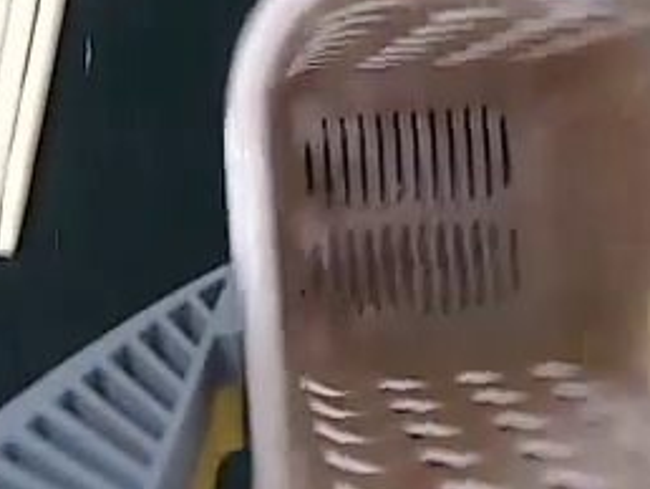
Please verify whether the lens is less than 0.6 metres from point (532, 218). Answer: yes
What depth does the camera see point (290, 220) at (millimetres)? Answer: 245 millimetres
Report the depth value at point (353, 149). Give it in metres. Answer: 0.247 metres
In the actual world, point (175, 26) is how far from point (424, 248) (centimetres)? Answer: 7.6 centimetres
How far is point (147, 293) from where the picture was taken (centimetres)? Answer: 26.4 centimetres
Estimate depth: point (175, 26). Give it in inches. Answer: 10.2 inches
